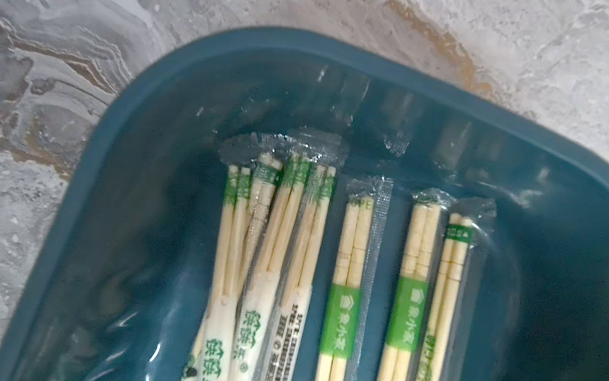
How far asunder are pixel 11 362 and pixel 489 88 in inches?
7.12

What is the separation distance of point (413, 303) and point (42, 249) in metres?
0.12

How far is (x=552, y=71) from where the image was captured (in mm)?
154

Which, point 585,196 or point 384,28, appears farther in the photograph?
point 384,28

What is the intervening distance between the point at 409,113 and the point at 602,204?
58 millimetres

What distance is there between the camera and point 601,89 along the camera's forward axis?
152 millimetres

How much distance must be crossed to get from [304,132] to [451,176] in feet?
0.20

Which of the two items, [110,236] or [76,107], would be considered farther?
[76,107]

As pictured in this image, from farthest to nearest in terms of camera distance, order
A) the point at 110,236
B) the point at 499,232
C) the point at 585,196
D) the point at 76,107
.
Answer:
the point at 76,107
the point at 499,232
the point at 110,236
the point at 585,196

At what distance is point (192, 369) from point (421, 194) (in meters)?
0.11

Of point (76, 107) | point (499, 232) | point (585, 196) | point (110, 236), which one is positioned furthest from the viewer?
point (76, 107)

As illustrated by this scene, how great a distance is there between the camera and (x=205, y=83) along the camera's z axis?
110 mm

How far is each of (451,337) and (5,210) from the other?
0.617 feet

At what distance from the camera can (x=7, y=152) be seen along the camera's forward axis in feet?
0.54

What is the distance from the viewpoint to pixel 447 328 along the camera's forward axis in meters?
0.14

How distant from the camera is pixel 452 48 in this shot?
0.516 feet

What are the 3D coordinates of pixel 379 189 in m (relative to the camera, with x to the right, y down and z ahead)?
(0.032, 0.000, 0.152)

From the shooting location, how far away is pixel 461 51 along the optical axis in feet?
0.51

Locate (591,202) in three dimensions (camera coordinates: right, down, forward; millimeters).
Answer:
(80, 3, 94)

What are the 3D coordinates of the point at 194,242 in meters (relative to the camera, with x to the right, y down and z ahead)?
(-0.043, 0.020, 0.152)

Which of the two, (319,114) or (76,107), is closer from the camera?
(319,114)

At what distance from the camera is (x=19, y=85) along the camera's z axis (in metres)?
0.17

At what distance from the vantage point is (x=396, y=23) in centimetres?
15.9
